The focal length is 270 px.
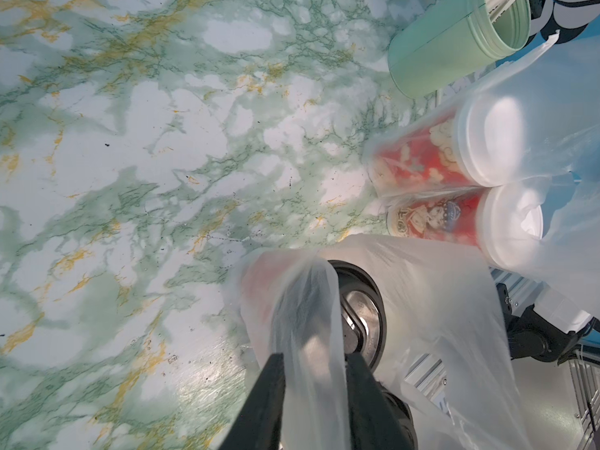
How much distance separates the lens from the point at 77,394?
0.270 metres

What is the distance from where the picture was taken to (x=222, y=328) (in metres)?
0.327

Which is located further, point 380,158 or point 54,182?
point 380,158

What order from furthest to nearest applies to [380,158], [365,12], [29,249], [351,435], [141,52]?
[365,12]
[380,158]
[141,52]
[29,249]
[351,435]

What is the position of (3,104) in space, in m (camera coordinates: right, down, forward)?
(-0.256, -0.098, 0.242)

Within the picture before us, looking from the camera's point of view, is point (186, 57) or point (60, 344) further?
point (186, 57)

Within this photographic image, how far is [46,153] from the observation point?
0.838 feet

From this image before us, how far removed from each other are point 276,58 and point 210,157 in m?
0.151

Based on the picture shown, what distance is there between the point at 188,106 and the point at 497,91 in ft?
1.051

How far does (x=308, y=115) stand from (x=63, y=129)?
10.44 inches

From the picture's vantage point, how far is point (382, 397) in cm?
7.4

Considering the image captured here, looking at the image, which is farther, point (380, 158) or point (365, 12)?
point (365, 12)

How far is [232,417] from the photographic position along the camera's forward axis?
1.095 ft

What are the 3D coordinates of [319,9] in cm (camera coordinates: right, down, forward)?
(2.8, -28.6, 37.6)

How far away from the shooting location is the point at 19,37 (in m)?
0.245

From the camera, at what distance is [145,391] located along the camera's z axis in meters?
0.294

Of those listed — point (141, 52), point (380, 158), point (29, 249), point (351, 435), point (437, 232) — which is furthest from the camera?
point (380, 158)

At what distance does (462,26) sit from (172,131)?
0.371 m

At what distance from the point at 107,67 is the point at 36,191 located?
0.128 meters

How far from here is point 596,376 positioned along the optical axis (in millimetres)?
773

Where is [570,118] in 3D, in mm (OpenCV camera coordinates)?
(219, -81, 209)

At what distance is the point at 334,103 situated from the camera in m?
0.389

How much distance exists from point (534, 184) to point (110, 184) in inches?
16.31
